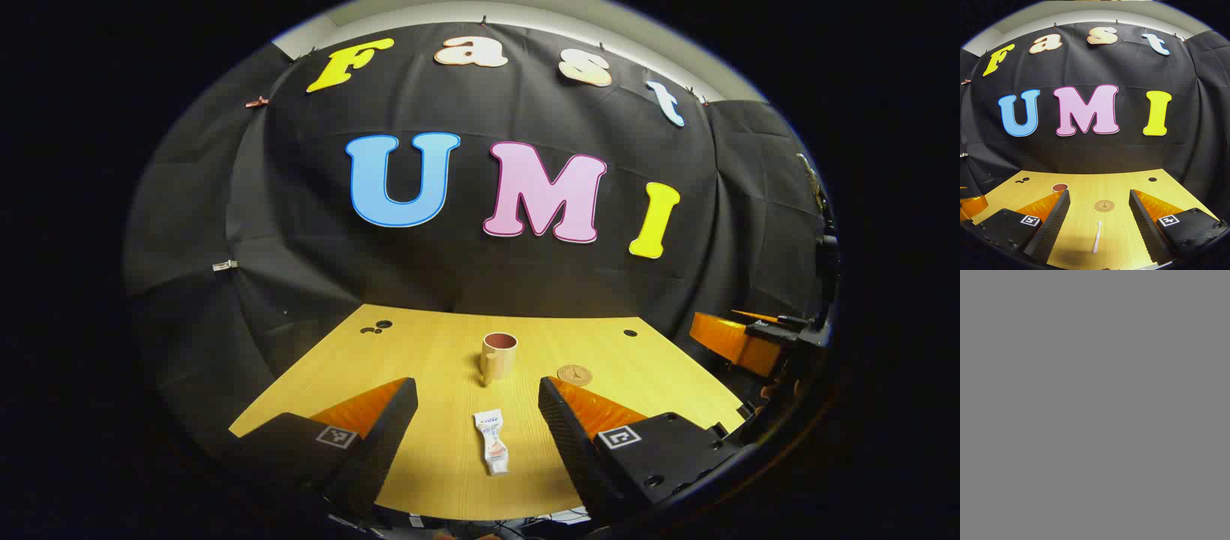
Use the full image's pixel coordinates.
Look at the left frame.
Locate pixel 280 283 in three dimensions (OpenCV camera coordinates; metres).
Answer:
(-0.681, 0.025, 0.621)

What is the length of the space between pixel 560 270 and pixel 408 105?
0.76 meters

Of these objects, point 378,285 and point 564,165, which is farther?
point 378,285

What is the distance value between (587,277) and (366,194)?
77.1cm

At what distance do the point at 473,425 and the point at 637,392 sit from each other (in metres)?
0.41

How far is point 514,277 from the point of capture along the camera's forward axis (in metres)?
0.76

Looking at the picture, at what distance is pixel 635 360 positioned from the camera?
0.56 metres

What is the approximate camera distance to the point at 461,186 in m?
0.64

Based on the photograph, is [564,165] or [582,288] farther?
[582,288]

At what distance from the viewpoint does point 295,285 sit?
663 millimetres

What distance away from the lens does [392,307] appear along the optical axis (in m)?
0.82

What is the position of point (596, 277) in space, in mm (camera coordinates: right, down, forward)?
(406, 4, 759)

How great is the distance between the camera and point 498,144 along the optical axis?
1.896 feet

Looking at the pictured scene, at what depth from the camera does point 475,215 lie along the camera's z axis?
67.2cm

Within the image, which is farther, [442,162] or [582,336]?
[582,336]

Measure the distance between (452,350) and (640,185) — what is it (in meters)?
0.82

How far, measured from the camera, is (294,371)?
1.323ft

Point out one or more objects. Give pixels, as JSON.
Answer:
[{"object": "desk", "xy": [449, 465]}]
